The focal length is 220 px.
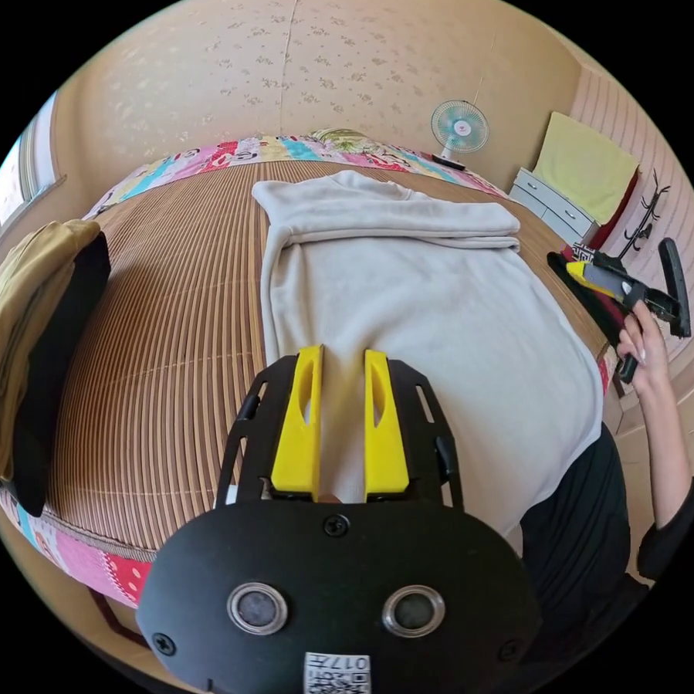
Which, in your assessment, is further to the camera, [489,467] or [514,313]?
[514,313]

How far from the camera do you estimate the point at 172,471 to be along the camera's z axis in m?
0.11

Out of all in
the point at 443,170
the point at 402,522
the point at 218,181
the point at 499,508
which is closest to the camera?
the point at 402,522

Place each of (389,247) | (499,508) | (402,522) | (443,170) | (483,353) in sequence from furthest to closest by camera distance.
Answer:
(443,170) → (389,247) → (483,353) → (499,508) → (402,522)

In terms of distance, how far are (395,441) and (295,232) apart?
9.58 inches

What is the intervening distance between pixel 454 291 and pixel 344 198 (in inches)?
9.18

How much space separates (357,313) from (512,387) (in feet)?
0.56

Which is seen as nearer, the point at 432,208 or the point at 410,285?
the point at 410,285

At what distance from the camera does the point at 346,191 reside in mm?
321

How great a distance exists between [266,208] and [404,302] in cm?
24.4

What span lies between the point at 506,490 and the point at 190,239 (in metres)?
0.47

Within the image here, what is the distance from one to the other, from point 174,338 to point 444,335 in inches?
10.22

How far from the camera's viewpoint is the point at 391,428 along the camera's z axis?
78 mm

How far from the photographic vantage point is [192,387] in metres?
0.15

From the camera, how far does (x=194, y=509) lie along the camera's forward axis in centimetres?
9.9

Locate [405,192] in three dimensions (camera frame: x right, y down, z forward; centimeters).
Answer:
(12.7, -33.6, 39.6)

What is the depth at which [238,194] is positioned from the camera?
0.35 m

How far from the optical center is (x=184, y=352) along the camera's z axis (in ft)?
0.54

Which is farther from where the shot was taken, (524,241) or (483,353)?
(524,241)

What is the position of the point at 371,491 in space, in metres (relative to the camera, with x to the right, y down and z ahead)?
(0.008, 0.045, 0.059)

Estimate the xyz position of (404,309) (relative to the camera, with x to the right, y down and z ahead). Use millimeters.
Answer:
(56, -36, 205)

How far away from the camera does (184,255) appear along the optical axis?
23.5 cm

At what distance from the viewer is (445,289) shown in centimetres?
23.6
